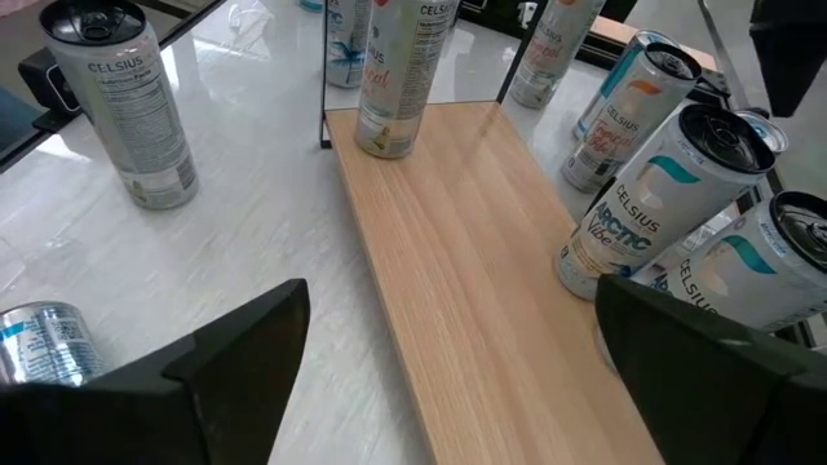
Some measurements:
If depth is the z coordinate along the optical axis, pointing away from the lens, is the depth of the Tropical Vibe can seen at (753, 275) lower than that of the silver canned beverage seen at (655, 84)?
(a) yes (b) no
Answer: (a)
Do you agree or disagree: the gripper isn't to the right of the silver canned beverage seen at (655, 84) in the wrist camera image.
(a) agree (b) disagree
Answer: (a)
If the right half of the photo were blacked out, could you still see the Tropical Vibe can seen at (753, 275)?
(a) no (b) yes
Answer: (a)
